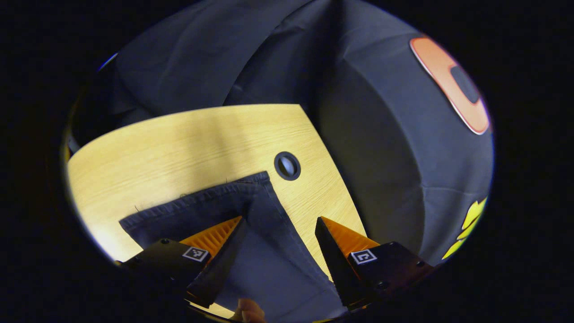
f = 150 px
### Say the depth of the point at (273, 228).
24.1 centimeters

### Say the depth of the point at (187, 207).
17.1 centimeters

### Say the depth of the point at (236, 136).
28.4 centimeters

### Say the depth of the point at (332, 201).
36.8 centimeters

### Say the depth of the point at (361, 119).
26.0 centimeters

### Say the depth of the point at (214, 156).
24.0 centimeters

